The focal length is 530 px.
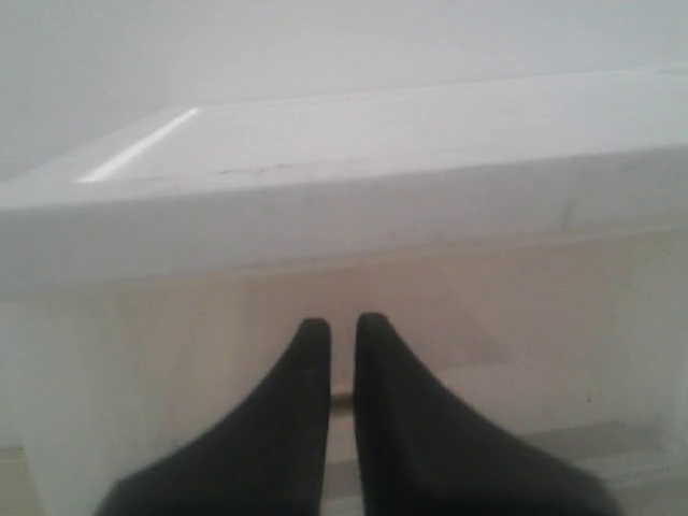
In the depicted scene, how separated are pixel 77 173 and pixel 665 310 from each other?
16.1 cm

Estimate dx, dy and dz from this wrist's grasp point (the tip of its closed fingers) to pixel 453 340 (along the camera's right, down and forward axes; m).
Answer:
(0.028, -0.003, 0.022)

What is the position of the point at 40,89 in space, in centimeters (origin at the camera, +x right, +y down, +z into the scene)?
(-18.5, -8.9, 32.8)

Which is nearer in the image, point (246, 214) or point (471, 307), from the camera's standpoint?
point (246, 214)

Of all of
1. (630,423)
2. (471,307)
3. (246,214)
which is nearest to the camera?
(246,214)

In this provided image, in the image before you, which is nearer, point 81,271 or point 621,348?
point 81,271

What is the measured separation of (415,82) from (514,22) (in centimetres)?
7.3

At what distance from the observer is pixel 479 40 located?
0.347 metres

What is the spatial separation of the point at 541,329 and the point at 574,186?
46 mm

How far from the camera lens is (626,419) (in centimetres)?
15.9

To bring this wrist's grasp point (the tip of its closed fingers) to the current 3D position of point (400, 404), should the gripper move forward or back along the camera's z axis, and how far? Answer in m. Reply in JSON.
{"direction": "back", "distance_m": 0.041}

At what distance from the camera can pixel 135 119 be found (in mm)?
341

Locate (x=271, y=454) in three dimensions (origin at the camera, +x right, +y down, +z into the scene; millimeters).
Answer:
(-8, 26, 63)

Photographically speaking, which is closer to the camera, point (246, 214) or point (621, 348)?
point (246, 214)

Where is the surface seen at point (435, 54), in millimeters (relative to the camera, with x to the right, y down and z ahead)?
(61, -117, 347)

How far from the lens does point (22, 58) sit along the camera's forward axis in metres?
0.322

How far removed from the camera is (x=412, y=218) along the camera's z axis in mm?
113

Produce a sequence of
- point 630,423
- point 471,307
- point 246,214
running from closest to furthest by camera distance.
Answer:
point 246,214 → point 471,307 → point 630,423

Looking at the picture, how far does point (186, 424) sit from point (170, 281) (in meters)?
0.049

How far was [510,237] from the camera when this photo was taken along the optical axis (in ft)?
0.387

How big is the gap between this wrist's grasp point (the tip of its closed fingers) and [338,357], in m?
0.021

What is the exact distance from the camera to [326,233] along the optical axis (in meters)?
0.112

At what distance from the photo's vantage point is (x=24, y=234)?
0.110m

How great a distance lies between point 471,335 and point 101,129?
28.9 cm

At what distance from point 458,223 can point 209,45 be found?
267 mm

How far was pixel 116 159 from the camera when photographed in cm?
15.7

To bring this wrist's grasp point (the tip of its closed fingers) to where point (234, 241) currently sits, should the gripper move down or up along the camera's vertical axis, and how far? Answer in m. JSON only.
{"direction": "up", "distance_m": 0.030}
